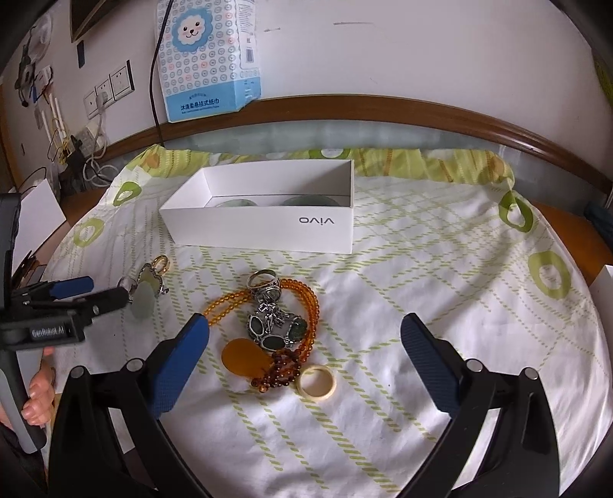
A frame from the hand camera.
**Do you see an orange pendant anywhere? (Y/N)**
Y

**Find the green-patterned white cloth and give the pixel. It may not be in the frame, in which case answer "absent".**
(441, 269)

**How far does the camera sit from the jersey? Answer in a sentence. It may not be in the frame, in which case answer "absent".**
absent

